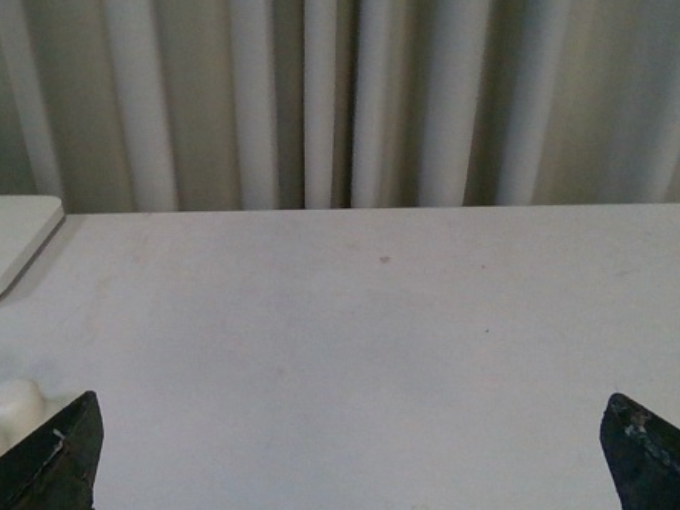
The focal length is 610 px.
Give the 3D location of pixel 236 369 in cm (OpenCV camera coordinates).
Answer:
(-6.6, 7.3, 38.0)

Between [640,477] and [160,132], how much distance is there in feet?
1.79

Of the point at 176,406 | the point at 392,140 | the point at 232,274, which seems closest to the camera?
the point at 176,406

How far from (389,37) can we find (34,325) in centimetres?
36.9

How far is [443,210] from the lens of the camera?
0.60m

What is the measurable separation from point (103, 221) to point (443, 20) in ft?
1.16

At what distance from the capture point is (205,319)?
0.43 meters

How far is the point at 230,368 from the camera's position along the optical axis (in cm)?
38.1

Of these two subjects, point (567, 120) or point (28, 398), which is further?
point (567, 120)

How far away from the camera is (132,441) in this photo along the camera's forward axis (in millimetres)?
323

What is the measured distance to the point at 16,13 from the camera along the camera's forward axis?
19.87 inches

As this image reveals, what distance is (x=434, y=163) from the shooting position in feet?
1.97

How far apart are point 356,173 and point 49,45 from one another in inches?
12.14

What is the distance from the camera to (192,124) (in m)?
0.60

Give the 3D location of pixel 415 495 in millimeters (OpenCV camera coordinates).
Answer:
(38, 120, 305)

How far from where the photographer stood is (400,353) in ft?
1.33

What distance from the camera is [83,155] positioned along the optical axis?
604 mm

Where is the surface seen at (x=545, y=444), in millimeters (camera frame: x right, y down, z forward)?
(112, 104, 339)

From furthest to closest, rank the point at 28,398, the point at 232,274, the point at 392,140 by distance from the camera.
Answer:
the point at 392,140
the point at 232,274
the point at 28,398

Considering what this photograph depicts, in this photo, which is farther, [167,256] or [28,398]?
[167,256]

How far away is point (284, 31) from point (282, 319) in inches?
10.78

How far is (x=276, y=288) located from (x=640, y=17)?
1.389ft
